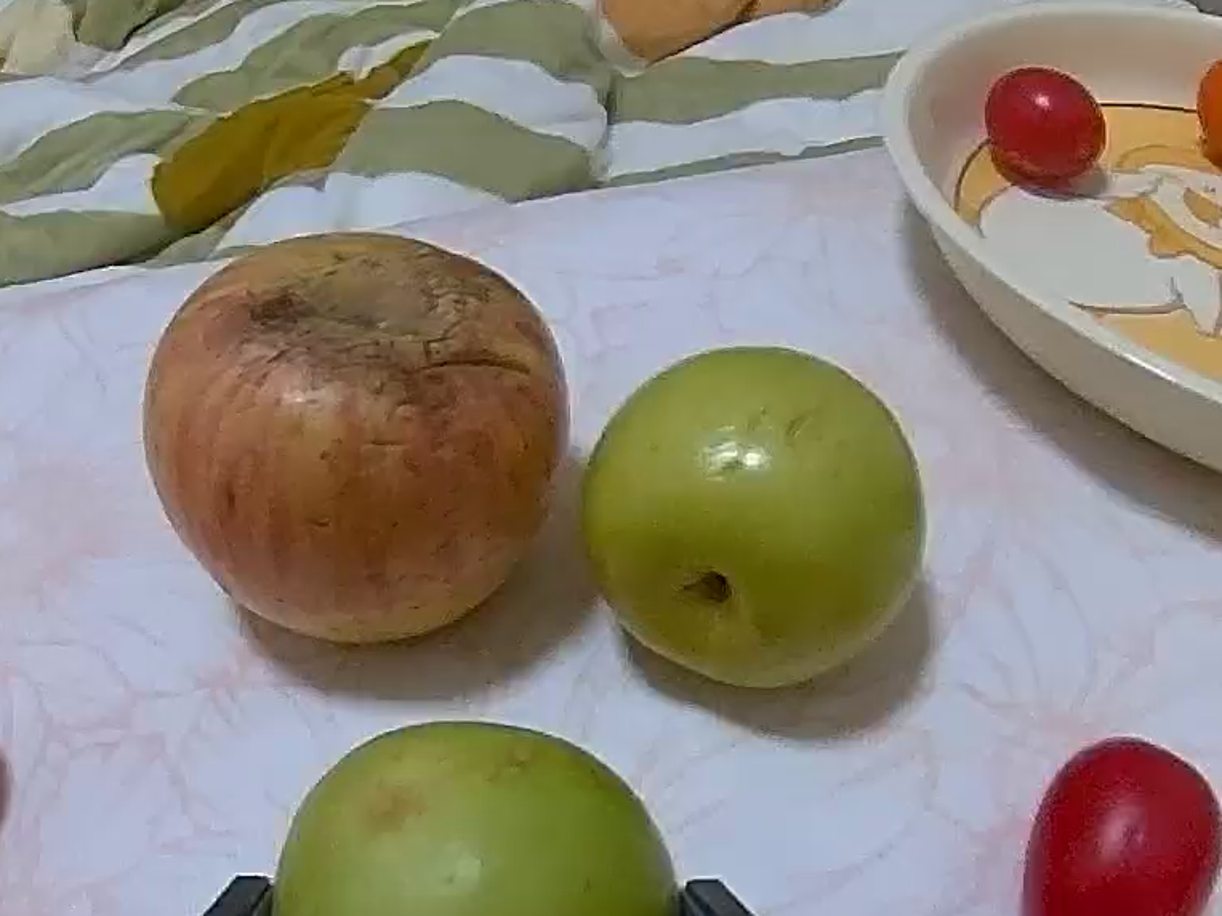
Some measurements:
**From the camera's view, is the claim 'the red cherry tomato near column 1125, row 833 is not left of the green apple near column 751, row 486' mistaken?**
no

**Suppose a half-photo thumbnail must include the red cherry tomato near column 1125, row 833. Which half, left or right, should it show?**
right

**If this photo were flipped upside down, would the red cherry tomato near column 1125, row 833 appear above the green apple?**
yes

